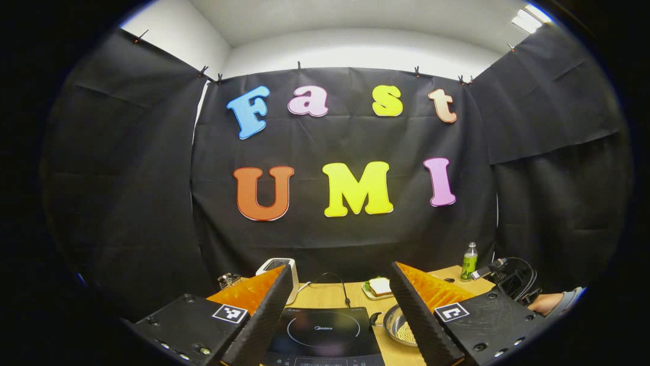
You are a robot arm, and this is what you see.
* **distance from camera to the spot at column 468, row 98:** 39 in
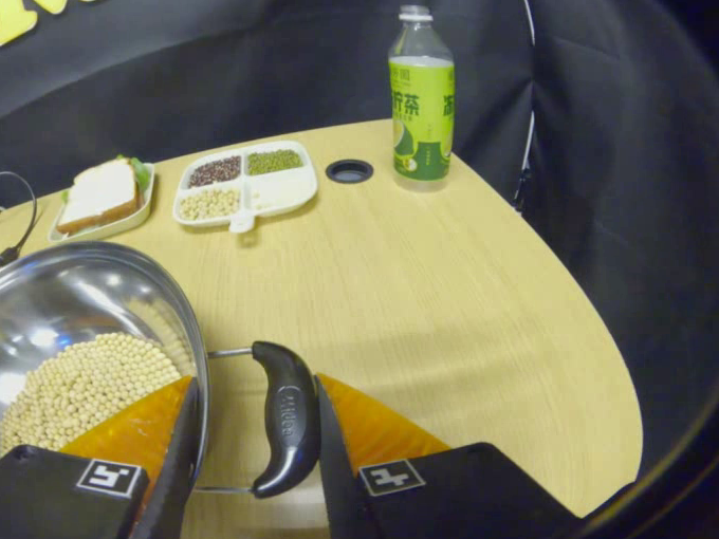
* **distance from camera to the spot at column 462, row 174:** 15 in
